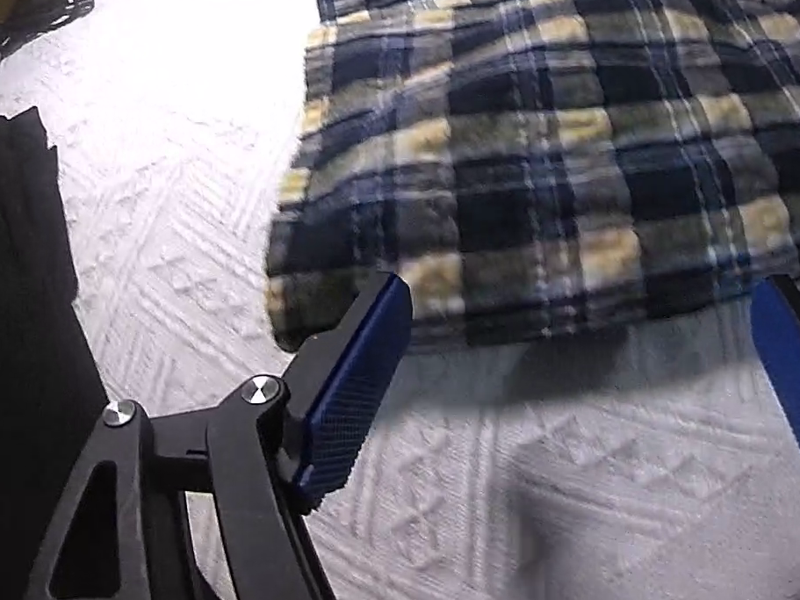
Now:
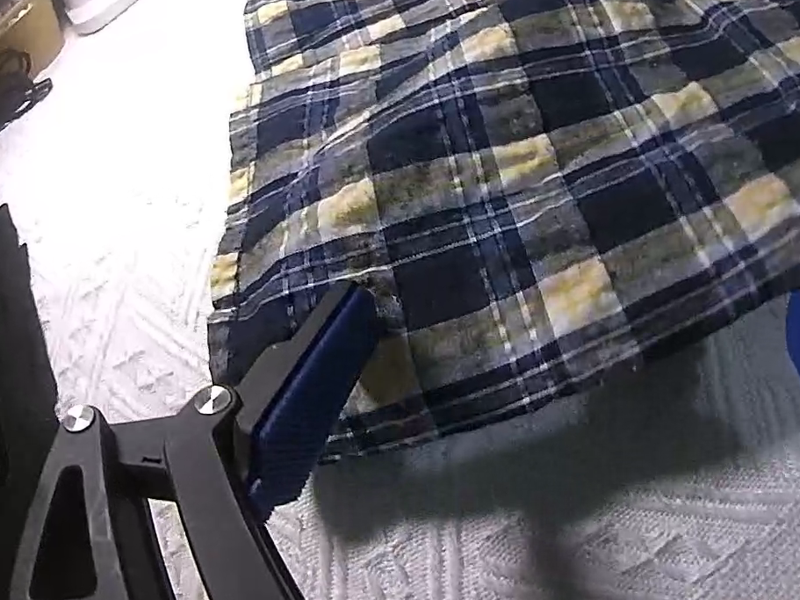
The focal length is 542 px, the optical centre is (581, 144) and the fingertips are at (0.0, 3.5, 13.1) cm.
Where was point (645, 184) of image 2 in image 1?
[682, 175]
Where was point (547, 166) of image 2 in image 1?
[602, 135]
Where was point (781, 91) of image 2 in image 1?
out of view
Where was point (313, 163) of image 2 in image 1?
[392, 104]
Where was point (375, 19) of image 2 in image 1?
out of view
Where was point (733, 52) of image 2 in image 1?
[771, 80]
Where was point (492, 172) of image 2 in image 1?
[553, 131]
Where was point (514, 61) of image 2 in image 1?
[584, 46]
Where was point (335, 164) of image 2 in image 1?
[415, 107]
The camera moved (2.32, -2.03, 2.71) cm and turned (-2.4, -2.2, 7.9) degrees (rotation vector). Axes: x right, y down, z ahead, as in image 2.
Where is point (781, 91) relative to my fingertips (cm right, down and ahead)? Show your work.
Match in image 1: out of view, so can't triangulate
Depth by eye ≈ 15.6 cm
Right of the camera ≈ 6.1 cm
Down from the camera ≈ -1.6 cm
Offset = (right, down, depth) - fingertips = (6.1, -1.6, 15.6) - (0.0, 3.5, 13.1) = (6.1, -5.1, 2.5) cm
Between the fingers? no
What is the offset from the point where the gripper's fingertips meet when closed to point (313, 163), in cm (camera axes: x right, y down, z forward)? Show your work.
Match in image 1: (392, 104)
Lens distortion: too large to triangulate
Depth by eye ≈ 15.0 cm
Right of the camera ≈ -8.1 cm
Down from the camera ≈ 0.6 cm
Offset = (right, down, depth) - fingertips = (-8.1, 0.6, 15.0) - (0.0, 3.5, 13.1) = (-8.1, -2.9, 1.9) cm
Between the fingers? no
